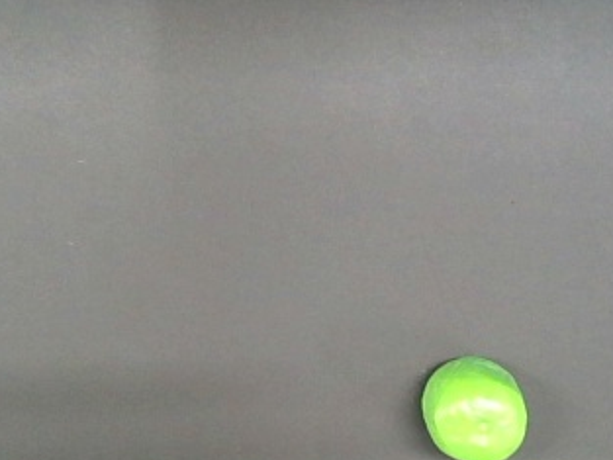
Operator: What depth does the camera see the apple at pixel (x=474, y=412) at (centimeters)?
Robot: Estimated at 52.4 cm.
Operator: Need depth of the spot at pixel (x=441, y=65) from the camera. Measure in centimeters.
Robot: Close to 57.2 cm.
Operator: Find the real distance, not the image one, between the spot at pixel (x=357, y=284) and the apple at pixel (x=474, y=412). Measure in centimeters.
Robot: Somewhere around 13.2 cm.
